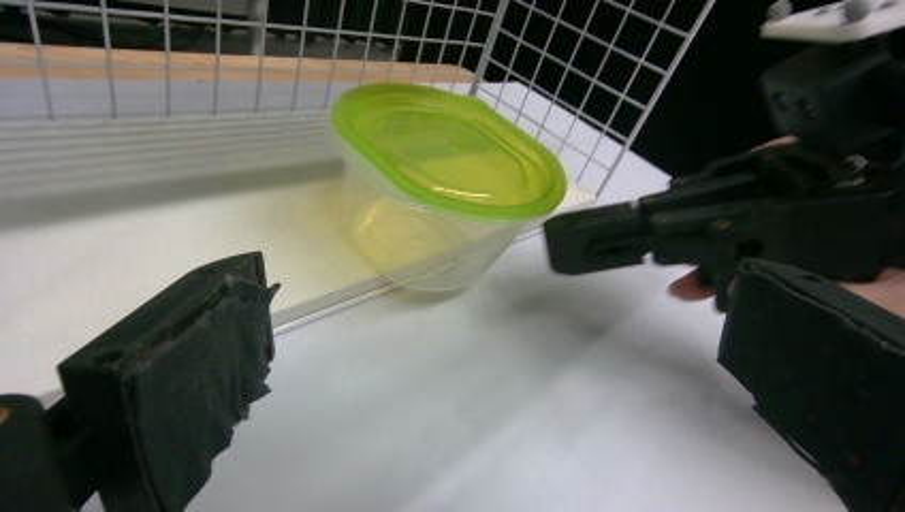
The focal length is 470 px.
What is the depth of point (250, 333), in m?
0.08
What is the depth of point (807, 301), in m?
0.07
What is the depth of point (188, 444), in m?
0.06
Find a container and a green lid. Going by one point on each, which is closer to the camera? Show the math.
Container: at (440, 235), depth ≈ 19.1 cm
Green lid: at (451, 154), depth ≈ 22.0 cm
Comparison: 19.1 < 22.0
Answer: container
